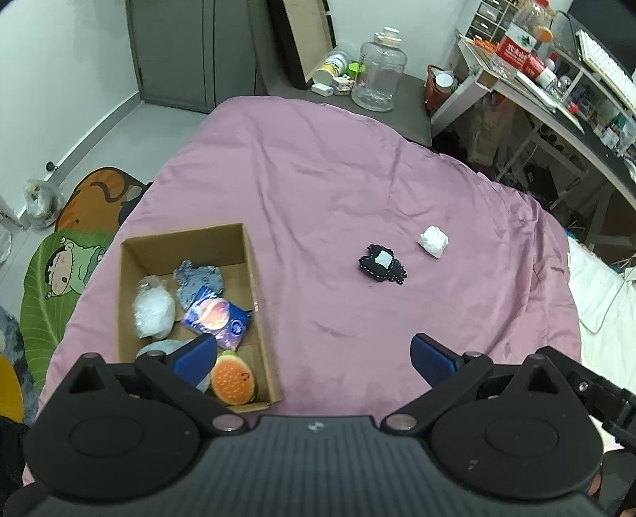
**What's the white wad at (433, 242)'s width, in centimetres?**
4.4 centimetres.

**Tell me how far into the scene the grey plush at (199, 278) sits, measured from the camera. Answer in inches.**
14.1 inches.

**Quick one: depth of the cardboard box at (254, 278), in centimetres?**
31.6 centimetres.

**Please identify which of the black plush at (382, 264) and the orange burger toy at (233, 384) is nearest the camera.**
The orange burger toy.

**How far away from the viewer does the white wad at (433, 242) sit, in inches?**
17.3 inches.

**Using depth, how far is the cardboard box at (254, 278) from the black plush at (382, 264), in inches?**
7.4 inches.

